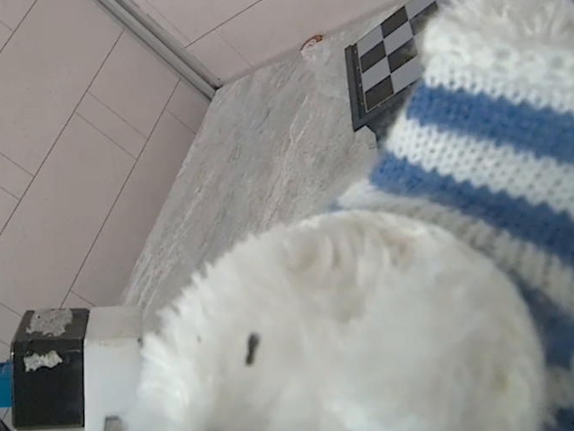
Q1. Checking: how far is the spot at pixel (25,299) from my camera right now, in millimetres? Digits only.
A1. 744

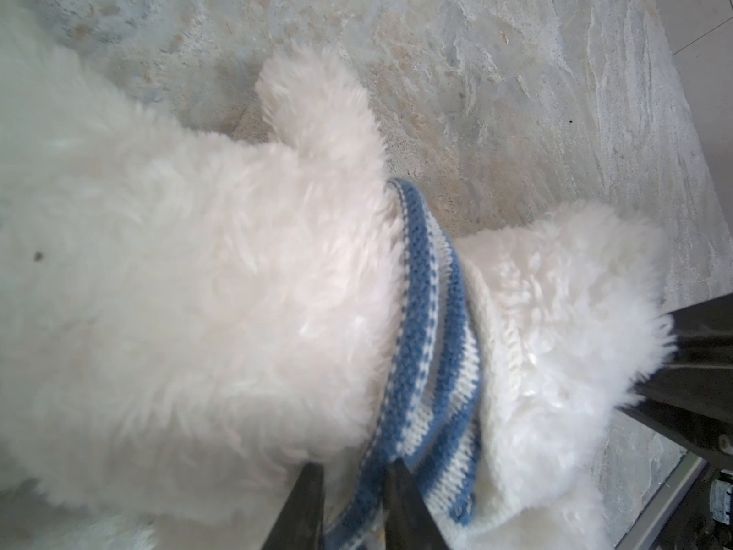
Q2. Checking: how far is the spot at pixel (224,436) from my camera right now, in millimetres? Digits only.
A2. 76

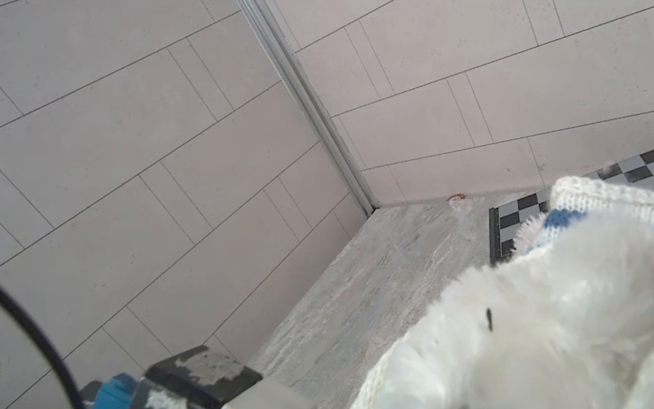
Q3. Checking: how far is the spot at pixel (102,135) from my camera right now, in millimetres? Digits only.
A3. 729

